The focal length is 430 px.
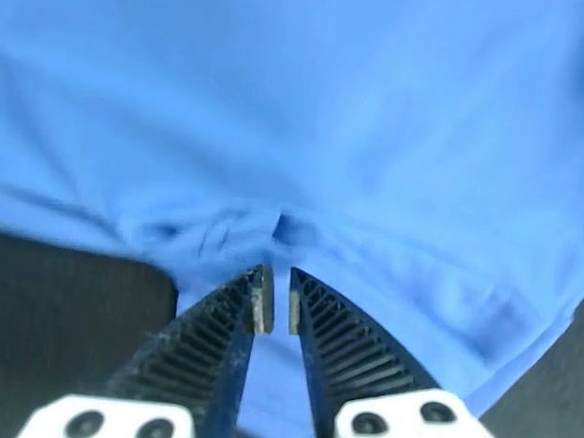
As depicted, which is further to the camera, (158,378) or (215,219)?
(215,219)

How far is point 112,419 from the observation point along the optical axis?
0.073m

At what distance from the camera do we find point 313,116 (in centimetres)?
12.5

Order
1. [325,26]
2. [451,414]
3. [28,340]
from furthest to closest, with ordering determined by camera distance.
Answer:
[28,340]
[325,26]
[451,414]

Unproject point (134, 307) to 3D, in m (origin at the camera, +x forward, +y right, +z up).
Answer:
(0.155, -0.056, -0.032)

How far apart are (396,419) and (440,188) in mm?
78

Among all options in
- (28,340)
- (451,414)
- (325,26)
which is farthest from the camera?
(28,340)

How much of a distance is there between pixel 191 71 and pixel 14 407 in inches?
6.03

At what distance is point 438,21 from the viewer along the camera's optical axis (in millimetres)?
118

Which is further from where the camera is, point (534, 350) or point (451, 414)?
point (534, 350)

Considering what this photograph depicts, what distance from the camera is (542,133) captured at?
127 millimetres

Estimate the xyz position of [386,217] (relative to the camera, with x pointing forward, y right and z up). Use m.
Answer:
(0.133, 0.030, 0.000)

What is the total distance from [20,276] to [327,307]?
11.3cm

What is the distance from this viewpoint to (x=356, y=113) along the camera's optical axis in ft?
0.411

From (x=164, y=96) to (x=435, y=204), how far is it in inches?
3.45

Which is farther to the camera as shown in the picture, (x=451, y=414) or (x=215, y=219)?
(x=215, y=219)

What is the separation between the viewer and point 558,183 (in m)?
0.132

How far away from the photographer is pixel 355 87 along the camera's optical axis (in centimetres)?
12.3

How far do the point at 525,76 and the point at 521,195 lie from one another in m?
0.036

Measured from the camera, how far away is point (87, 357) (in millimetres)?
164

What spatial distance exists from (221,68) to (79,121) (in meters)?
0.045

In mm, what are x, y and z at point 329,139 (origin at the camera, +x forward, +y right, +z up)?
(127, 11, 24)

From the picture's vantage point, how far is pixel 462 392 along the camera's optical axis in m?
0.144
